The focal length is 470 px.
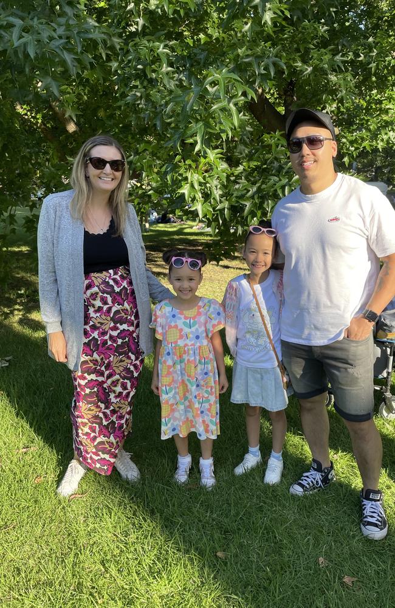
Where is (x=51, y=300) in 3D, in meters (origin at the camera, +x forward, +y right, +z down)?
(2.63, -0.81, -0.02)

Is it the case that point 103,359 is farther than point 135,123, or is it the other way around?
point 135,123

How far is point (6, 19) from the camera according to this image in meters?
2.16

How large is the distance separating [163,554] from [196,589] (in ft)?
0.87

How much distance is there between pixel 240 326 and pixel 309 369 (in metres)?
0.46

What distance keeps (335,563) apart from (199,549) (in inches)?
26.9

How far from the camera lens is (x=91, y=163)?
2.51 m

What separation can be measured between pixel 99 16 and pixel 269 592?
437 centimetres

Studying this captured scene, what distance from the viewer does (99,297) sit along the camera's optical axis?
2.65 metres

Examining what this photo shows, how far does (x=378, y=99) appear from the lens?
215 inches

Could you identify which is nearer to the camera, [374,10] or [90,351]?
[90,351]

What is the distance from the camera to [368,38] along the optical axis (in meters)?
5.08

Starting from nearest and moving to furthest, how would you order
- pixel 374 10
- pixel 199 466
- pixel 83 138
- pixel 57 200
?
pixel 57 200, pixel 199 466, pixel 83 138, pixel 374 10

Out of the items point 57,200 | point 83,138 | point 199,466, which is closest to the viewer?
point 57,200

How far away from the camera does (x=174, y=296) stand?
2.83 metres

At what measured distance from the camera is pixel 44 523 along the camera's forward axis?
8.81 feet

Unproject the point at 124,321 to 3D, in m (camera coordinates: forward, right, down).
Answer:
(2.74, -0.42, 0.10)

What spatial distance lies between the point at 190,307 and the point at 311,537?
1388 mm

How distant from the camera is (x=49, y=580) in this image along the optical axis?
233 cm

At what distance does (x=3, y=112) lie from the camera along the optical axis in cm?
371

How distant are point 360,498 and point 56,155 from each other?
3871mm

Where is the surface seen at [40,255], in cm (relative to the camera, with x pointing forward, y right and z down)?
(258, -86, -27)
